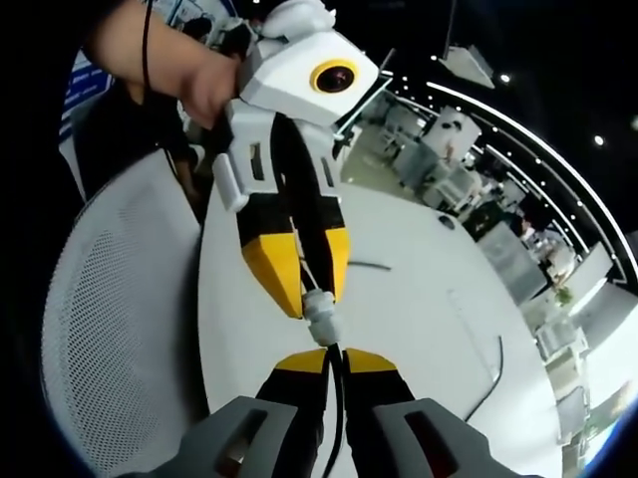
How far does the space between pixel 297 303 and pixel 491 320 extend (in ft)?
2.402

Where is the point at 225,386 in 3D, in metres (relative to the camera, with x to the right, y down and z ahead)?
(-0.121, 0.164, 0.187)

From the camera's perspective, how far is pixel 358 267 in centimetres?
43.1

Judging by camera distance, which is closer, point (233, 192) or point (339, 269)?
point (233, 192)

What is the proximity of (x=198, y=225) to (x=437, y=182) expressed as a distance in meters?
3.226

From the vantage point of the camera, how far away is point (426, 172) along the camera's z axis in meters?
3.300

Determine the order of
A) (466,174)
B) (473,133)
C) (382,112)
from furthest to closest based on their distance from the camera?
(382,112) → (473,133) → (466,174)

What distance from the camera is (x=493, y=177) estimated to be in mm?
2766

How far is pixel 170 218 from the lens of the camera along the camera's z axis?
250 mm

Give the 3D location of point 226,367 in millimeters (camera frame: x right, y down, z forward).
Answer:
(-124, 146, 204)

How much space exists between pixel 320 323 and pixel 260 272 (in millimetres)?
41

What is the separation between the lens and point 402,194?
3.261m

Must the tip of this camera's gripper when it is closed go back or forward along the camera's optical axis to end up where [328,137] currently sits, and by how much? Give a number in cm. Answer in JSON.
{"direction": "forward", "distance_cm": 2.1}

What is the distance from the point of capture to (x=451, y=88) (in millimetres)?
3151

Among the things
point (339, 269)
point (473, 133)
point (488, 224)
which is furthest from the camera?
point (473, 133)

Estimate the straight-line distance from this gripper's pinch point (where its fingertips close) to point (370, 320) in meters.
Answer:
0.240

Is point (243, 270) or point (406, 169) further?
point (406, 169)

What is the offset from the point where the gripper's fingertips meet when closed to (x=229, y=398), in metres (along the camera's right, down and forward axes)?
(-0.119, 0.114, 0.053)

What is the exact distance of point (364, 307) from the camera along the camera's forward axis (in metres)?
0.363

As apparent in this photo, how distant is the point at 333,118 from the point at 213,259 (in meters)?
0.275

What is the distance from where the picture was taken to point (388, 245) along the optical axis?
1.760 ft

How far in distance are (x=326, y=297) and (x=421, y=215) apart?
0.813 metres

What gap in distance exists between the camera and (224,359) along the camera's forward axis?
0.210 meters

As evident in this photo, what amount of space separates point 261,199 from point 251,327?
22.0cm

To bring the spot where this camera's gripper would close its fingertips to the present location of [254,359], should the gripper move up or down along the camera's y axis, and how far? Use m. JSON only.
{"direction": "down", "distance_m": 0.080}

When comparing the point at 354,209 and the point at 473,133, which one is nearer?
the point at 354,209

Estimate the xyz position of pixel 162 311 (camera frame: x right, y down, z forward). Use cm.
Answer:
(-21.2, 8.1, 19.9)
